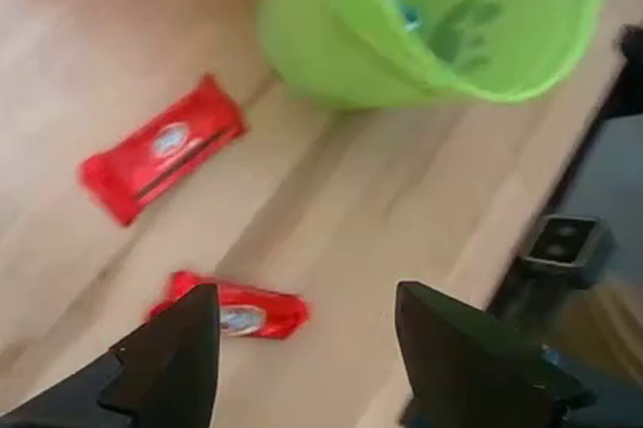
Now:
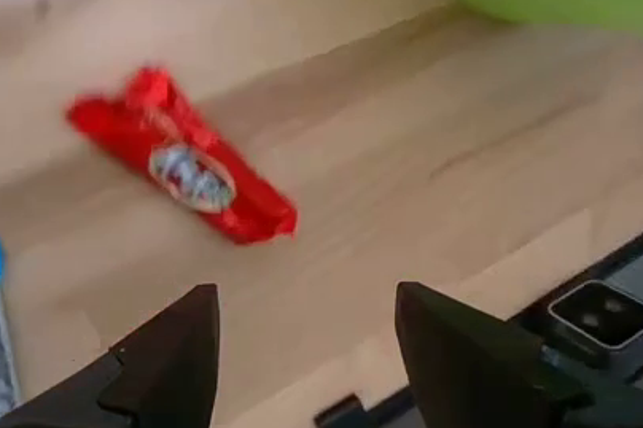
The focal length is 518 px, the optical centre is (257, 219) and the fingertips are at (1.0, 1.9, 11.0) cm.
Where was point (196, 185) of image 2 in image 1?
[239, 322]
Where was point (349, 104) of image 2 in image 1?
[303, 214]
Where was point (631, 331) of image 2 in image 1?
[581, 242]
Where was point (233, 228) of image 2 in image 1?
[273, 332]
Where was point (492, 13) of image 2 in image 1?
[358, 107]
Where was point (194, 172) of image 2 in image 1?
[235, 316]
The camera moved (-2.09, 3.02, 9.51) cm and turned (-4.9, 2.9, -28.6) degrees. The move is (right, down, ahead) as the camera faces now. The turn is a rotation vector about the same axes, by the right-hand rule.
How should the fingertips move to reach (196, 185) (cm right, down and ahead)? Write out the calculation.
Same point in image 1: (239, 322)
Lens distortion: small
With the camera's turn undone = (239, 322) rotated by (4.9, -2.9, 28.6) degrees = (178, 251)
Shift in y = 251 - 185 = 66 px
Pixels from centre = 251 - 219 = 32 px
Depth = (focal length × move down - pixels from centre × move ahead) / shift = (518 × 3.02 - 32 × 9.51) / 66 = (1564.36 - 304.32) / 66 = 1260.04 / 66 = 19.1 cm
Right of the camera = (x - centre x) × depth / focal length = (196 - 257) × 19.1 / 518 = -2.2 cm
Down from the camera = (y - centre y) × depth / focal length = (185 - 219) × 19.1 / 518 = -1.3 cm
From the fingertips = (right, down, depth) - fingertips = (-2.2, -1.3, 19.1) - (1.0, 1.9, 11.0) = (-3.2, -3.2, 8.1) cm
Is that point where the fingertips would close? no
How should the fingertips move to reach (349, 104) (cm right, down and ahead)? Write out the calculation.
Same point in image 1: (303, 214)
Lens distortion: small
With the camera's turn undone = (303, 214) rotated by (4.9, -2.9, 28.6) degrees = (285, 188)
Shift in y = 188 - 104 = 84 px
Pixels from centre = 188 - 219 = -31 px
Depth = (focal length × move down - pixels from centre × move ahead) / shift = (518 × 3.02 - (-31) × 9.51) / 84 = (1564.36 - (-294.81)) / 84 = 1859.17 / 84 = 22.1 cm
Right of the camera = (x - centre x) × depth / focal length = (349 - 257) × 22.1 / 518 = 3.9 cm
Down from the camera = (y - centre y) × depth / focal length = (104 - 219) × 22.1 / 518 = -4.9 cm
From the fingertips = (right, down, depth) - fingertips = (3.9, -4.9, 22.1) - (1.0, 1.9, 11.0) = (2.9, -6.8, 11.1) cm
Is that point where the fingertips would close? no
